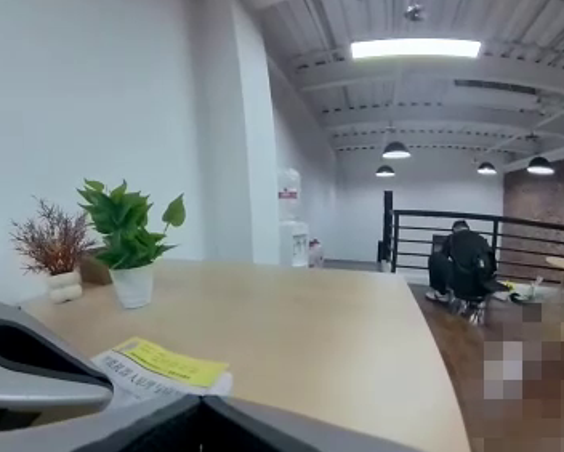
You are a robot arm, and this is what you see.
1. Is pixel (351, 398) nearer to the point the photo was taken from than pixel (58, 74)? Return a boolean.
true
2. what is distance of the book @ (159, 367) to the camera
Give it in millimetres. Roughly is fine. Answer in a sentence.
The book @ (159, 367) is at a depth of 232 millimetres.
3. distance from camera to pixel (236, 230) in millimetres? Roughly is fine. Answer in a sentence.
In this image, the depth of pixel (236, 230) is roughly 1521 millimetres.
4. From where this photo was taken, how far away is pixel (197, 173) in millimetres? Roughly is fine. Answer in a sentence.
Measured from the camera, pixel (197, 173) is 1405 millimetres away.
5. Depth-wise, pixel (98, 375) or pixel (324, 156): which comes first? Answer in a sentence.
Of pixel (98, 375) and pixel (324, 156), the one in front from the camera's view is pixel (98, 375).
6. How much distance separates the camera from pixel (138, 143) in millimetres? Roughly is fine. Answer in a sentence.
In camera coordinates, pixel (138, 143) has a depth of 972 millimetres.
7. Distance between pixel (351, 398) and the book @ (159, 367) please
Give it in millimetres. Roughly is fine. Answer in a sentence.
The straight-line distance between pixel (351, 398) and the book @ (159, 367) is 230 millimetres.
